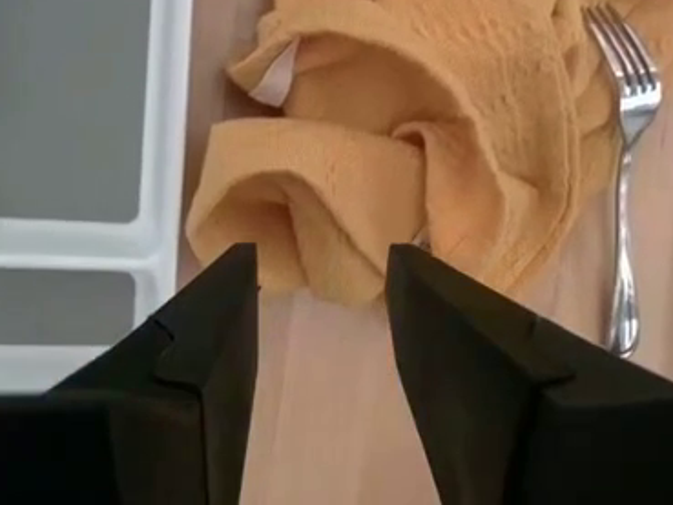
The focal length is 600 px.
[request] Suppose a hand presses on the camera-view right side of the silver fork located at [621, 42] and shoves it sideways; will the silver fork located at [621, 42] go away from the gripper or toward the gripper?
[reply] toward the gripper
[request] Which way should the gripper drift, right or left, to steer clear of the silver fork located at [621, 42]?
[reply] left
